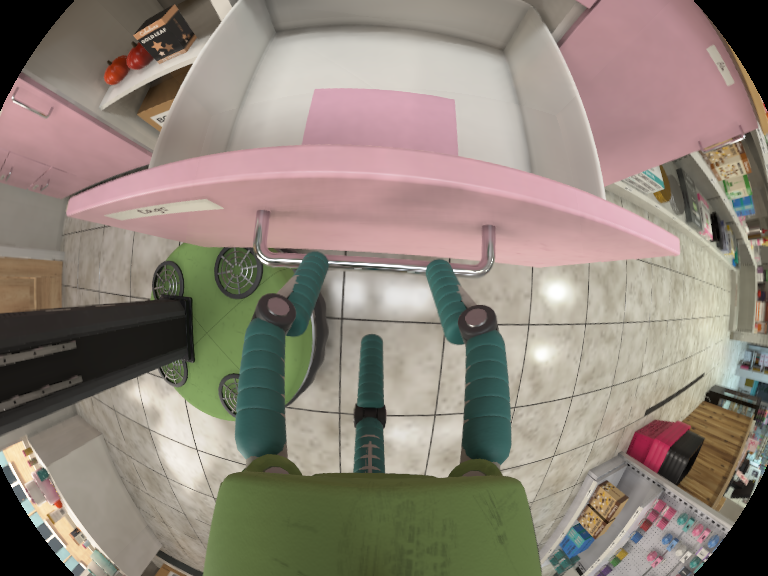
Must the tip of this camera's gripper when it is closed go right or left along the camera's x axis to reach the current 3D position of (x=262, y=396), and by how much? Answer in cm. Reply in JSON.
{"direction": "left", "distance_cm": 2.6}

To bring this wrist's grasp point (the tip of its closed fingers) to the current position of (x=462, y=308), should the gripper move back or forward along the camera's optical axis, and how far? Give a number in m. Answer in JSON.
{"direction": "back", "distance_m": 0.038}

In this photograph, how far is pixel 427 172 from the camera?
10.5 cm

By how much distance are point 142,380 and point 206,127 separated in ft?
3.863

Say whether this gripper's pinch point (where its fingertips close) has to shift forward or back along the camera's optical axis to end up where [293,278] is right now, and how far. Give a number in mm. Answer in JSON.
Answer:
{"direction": "back", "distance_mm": 29}

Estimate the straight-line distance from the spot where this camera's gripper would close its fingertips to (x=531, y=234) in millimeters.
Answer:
137

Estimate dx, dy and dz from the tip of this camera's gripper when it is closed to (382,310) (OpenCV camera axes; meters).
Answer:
(0.000, 0.061, 0.664)

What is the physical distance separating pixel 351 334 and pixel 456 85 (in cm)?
71.6

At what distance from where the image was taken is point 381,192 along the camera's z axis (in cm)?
12.2

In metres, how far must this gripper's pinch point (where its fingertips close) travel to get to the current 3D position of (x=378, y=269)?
0.038

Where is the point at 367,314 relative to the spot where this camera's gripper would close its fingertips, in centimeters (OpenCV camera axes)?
(-4.7, 7.3, 66.1)

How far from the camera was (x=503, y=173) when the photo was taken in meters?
0.108

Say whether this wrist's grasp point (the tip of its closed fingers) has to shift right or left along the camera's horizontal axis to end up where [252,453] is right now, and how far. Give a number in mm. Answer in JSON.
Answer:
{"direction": "left", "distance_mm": 26}

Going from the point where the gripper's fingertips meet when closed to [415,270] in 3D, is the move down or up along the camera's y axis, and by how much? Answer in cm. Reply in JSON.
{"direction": "up", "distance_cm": 2.1}

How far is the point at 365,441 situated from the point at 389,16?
0.652 metres

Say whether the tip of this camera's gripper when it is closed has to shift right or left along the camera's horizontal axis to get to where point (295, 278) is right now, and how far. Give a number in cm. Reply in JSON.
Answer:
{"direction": "left", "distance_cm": 3.2}

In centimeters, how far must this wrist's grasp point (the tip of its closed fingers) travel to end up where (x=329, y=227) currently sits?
11.0

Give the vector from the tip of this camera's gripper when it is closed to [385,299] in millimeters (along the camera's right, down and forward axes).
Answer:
(9, 26, 664)

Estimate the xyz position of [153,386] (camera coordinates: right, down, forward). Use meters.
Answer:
(-1.024, 0.437, 0.740)

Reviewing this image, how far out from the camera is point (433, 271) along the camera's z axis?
118 mm
